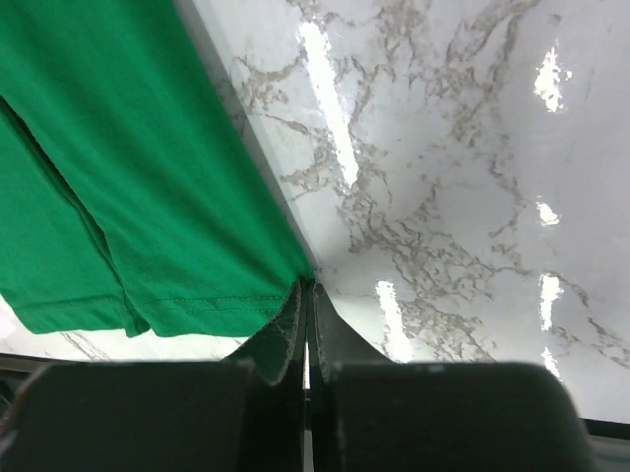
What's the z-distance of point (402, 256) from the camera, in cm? It's about 13.1cm away.
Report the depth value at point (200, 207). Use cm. About 14.4cm from the camera.
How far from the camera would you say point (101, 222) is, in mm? The depth is 167mm.
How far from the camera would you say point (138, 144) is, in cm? It's 13.7cm away.
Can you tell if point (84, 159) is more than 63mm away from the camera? Yes.
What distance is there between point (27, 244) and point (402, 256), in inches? roughly 7.6in
